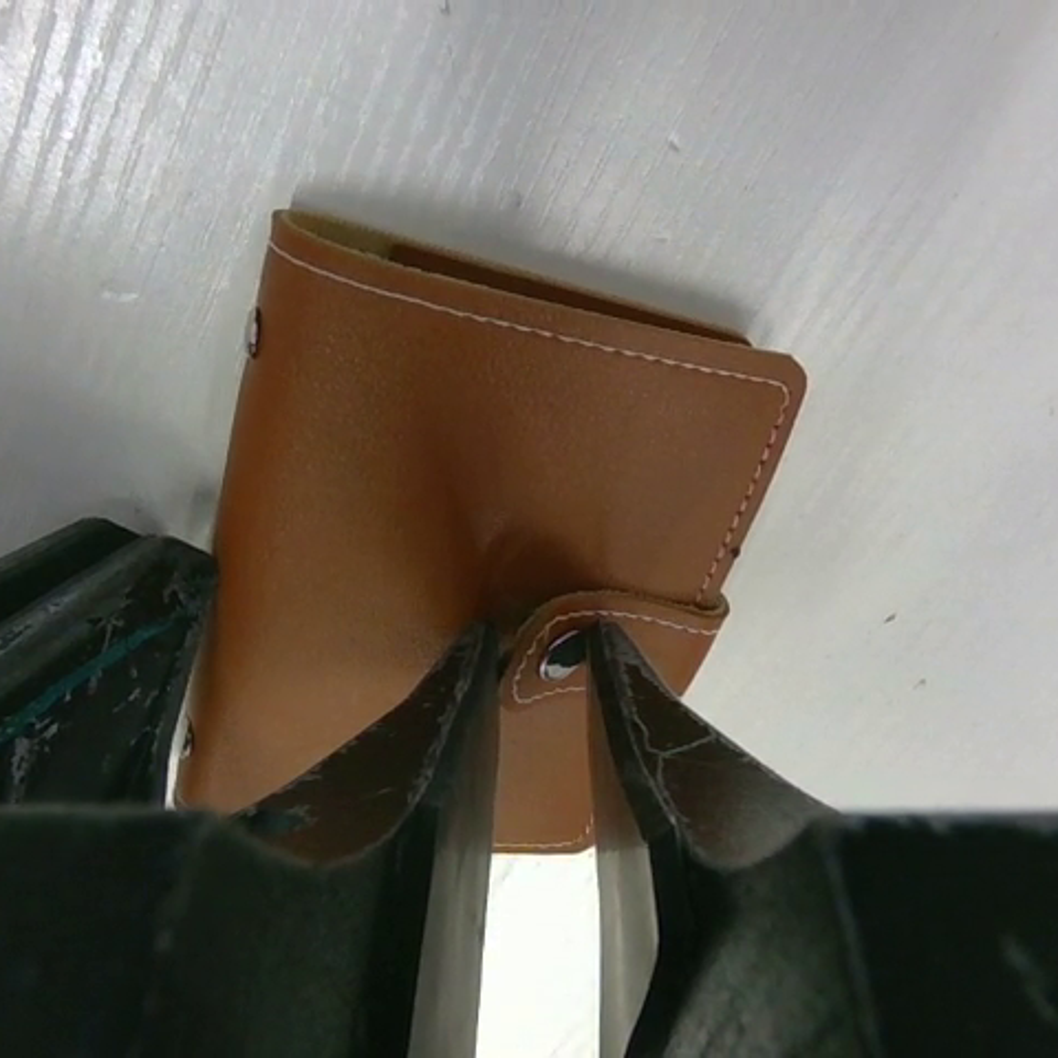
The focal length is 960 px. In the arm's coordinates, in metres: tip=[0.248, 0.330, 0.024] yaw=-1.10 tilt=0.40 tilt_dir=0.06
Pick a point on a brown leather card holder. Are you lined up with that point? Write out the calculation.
Brown leather card holder: at (510, 435)
Where the gripper would land: (537, 636)
Offset right in the image ≈ -0.003 m
Offset up in the image ≈ 0.034 m
Image right, in the arm's axes = (cos(yaw), sin(yaw)) = (cos(-1.10), sin(-1.10)) = (0.454, -0.891)
Image up, in the arm's axes = (-sin(yaw), cos(yaw)) = (0.891, 0.454)
Move = offset right · image right + offset up · image up = -0.003 · (0.454, -0.891) + 0.034 · (0.891, 0.454) = (0.029, 0.018) m
New position = tip + move = (0.248, 0.330) + (0.029, 0.018) = (0.277, 0.348) m
Length of the move = √(0.029² + 0.018²) = 0.034 m
Lined up (within 0.02 m)? 0.034 ≥ 0.02, so no
